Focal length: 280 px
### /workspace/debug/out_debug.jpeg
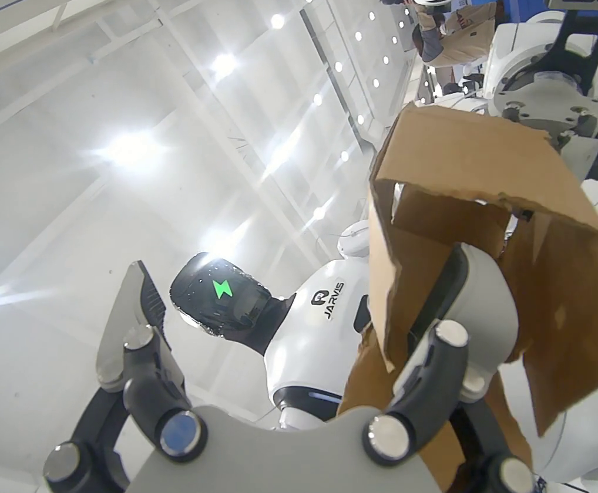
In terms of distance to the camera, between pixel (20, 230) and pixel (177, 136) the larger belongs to pixel (177, 136).
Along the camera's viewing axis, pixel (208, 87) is 4.1 m out.
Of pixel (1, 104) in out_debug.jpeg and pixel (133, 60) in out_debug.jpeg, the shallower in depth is pixel (1, 104) in out_debug.jpeg.
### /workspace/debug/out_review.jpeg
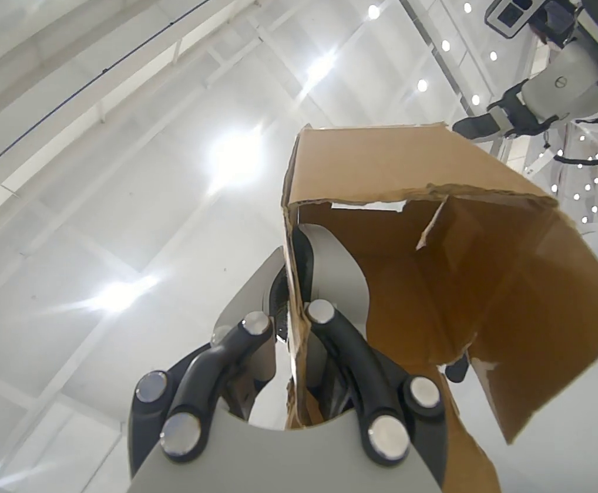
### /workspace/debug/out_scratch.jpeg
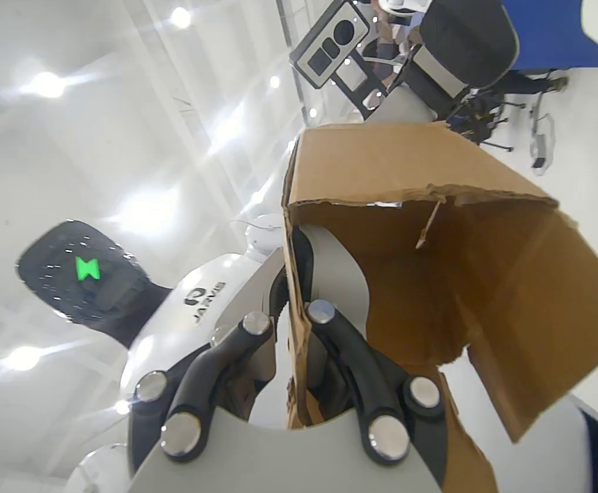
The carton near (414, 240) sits 0.2 m from the camera.
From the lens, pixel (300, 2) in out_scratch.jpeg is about 5.4 m away.
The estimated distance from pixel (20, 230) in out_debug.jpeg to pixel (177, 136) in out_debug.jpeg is 2.3 m.
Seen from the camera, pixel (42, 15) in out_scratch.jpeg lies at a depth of 2.6 m.
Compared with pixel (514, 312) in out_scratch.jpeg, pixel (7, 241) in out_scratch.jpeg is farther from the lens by 2.6 m.
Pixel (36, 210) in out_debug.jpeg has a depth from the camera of 3.0 m.
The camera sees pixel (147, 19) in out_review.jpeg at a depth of 3.5 m.
